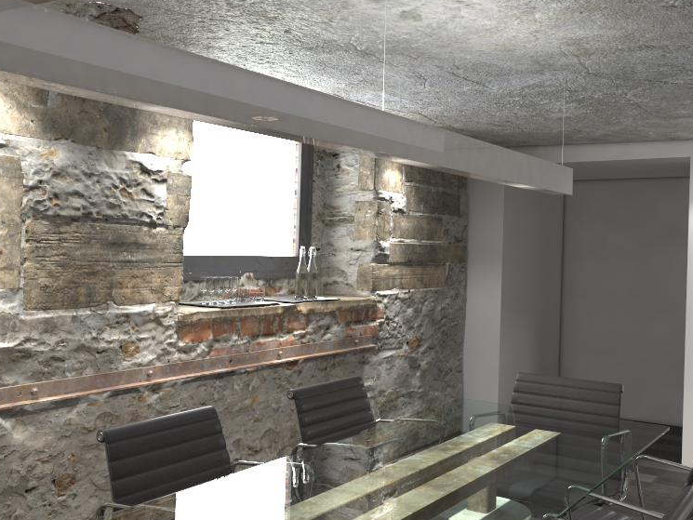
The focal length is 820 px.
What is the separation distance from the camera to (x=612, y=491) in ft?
10.9

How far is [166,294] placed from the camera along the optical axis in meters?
3.63

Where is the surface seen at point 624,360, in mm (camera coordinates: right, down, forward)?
(2338, 844, 6906)

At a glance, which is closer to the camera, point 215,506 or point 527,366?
point 215,506

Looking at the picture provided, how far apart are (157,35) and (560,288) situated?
16.3 ft

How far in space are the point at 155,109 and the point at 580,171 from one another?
17.6 ft

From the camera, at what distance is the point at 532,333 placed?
21.8ft

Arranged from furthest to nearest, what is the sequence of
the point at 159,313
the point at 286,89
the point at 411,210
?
1. the point at 411,210
2. the point at 159,313
3. the point at 286,89

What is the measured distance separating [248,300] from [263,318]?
5.2 inches

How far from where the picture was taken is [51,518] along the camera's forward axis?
124 inches

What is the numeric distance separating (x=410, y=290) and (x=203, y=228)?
1660mm

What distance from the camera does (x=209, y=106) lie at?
1594 mm

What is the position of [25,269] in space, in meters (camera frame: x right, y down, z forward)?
(-1.17, 0.03, 3.03)

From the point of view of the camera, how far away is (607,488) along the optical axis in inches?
132

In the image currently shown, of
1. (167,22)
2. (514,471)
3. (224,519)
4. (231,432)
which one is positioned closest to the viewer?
(224,519)

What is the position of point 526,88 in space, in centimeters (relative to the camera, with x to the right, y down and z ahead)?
(85, -81, 385)

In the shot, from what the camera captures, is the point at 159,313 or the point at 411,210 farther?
the point at 411,210

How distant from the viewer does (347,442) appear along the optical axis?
285 centimetres

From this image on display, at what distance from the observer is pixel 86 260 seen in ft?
10.7

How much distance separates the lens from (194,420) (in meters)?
2.68

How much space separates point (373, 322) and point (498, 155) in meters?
2.43

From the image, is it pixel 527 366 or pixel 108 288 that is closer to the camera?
pixel 108 288

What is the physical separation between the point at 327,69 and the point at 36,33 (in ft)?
7.84
